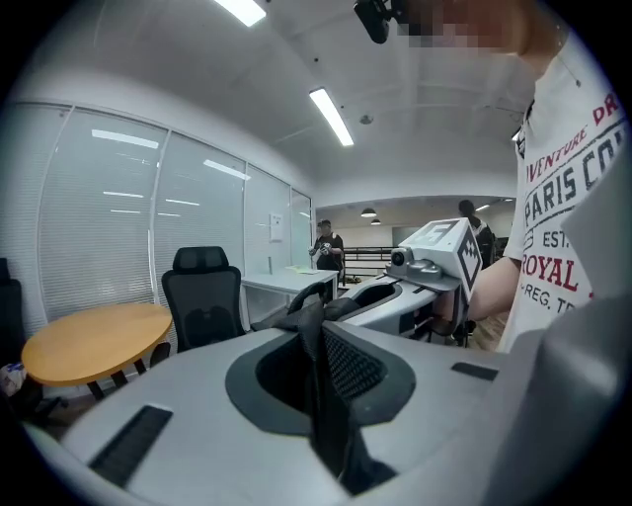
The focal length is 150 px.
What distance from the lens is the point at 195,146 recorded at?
1.159 metres

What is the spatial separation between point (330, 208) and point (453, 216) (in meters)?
3.649

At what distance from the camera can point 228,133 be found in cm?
149.9

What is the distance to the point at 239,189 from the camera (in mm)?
1766

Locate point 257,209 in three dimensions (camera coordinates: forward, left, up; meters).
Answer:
(2.060, 0.859, 0.611)

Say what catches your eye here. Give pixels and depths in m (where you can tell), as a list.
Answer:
- chair (201, 301): 0.781 m
- black strap (320, 395)

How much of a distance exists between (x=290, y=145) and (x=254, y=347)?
3.458 meters

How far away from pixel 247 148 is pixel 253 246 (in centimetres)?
143.9

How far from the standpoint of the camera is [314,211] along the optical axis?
362.4 cm

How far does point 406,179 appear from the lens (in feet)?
8.862

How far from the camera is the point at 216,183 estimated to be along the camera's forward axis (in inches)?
57.82

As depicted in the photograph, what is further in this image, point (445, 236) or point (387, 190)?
point (387, 190)

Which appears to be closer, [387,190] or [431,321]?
[431,321]

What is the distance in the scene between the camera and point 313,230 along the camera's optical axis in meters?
3.632

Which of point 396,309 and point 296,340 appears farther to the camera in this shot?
point 396,309

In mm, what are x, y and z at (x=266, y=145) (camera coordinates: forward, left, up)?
(2127, 832, 1756)

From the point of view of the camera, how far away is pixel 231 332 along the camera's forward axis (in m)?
0.840

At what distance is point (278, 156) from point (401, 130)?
8.583 feet
